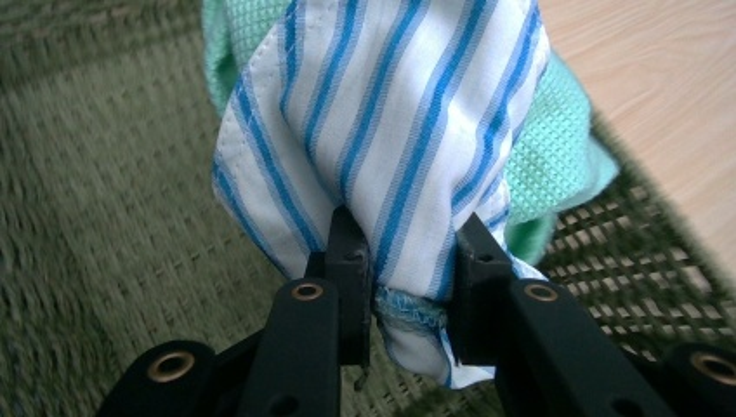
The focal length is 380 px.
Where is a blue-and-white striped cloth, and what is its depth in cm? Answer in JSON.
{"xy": [382, 98], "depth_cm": 8.2}
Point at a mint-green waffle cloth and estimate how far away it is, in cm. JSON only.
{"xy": [561, 169], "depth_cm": 10.8}
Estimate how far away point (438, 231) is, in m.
0.082
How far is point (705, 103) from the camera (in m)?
0.337
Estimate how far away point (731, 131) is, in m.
0.331
